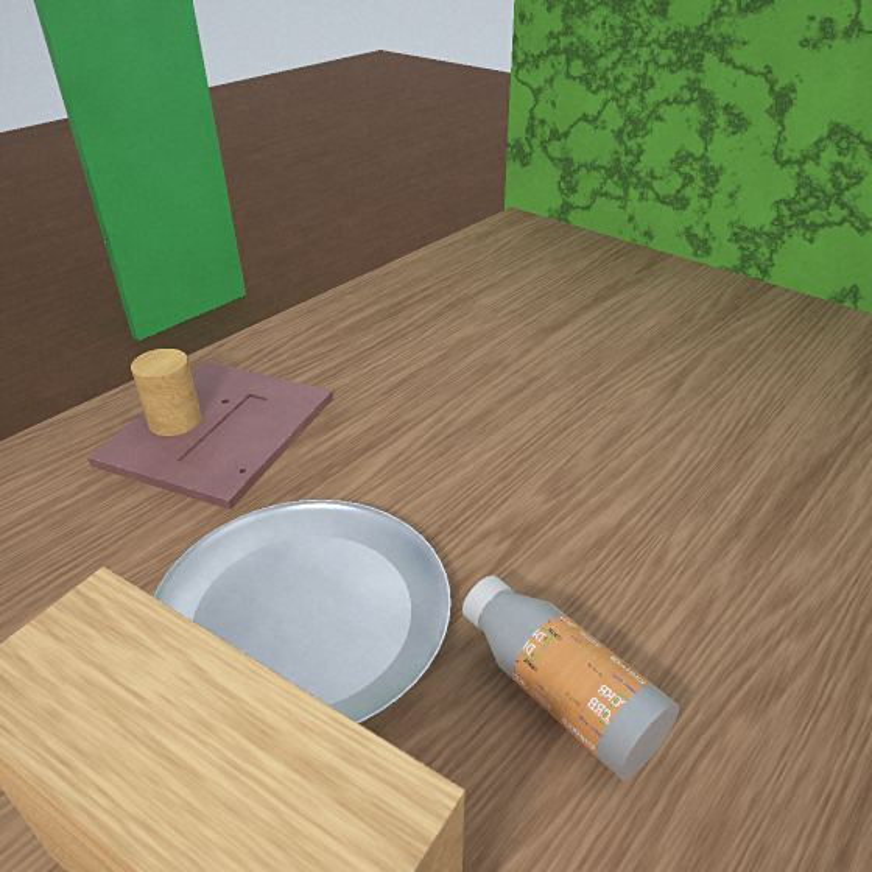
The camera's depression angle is 38 deg.
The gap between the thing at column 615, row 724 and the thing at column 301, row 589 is 0.4 inches.
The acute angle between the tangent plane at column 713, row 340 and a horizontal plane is 0 deg.
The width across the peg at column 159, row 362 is 1.7 inches.
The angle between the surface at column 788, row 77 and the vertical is 0 deg.
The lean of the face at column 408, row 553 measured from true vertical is 69 deg.
